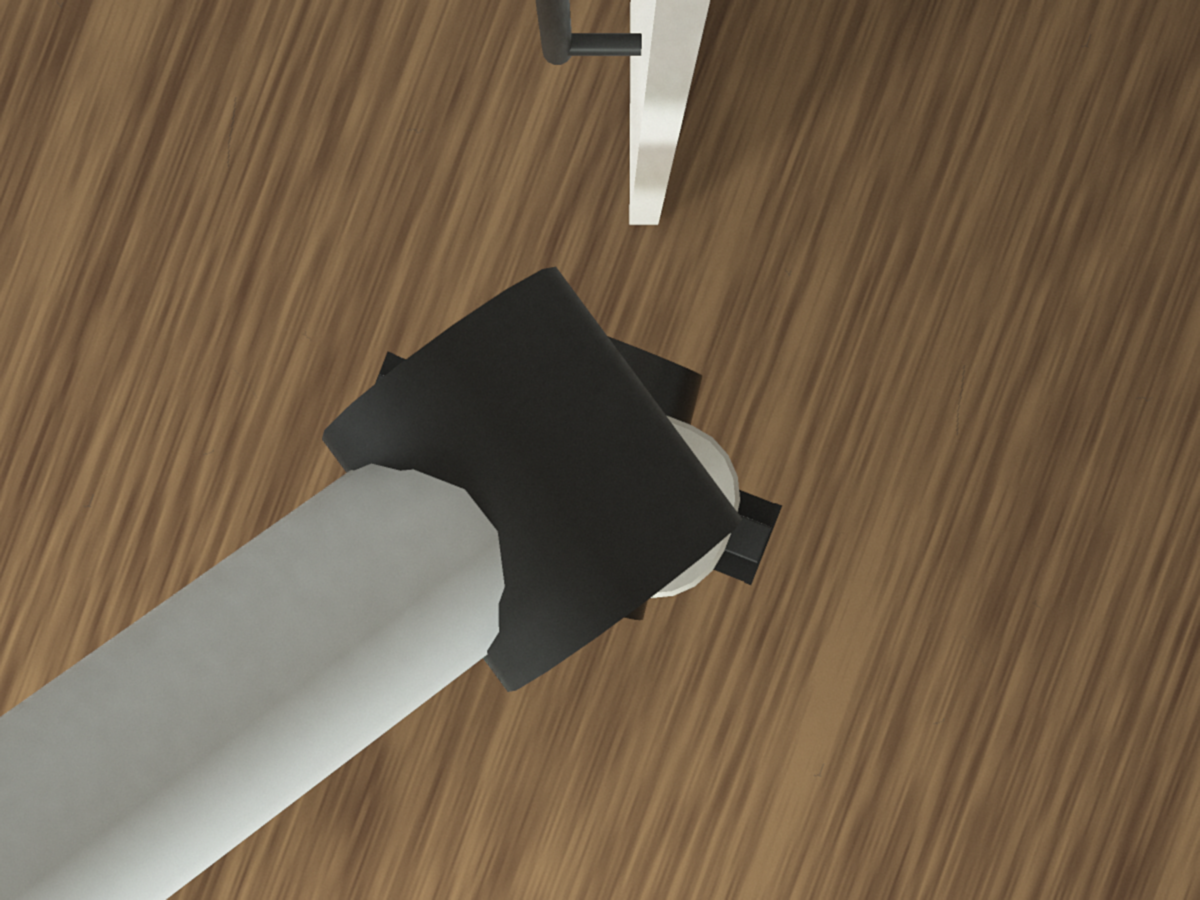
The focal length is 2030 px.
depth to the surface at (1168,570):
100.4 centimeters
farther one between the surface at (514,824) and the surface at (395,671):
the surface at (514,824)
closer: the surface at (150,400) or the surface at (185,731):
the surface at (185,731)
spatial distance the surface at (23,111) to the surface at (1121,492):
57.5 centimeters
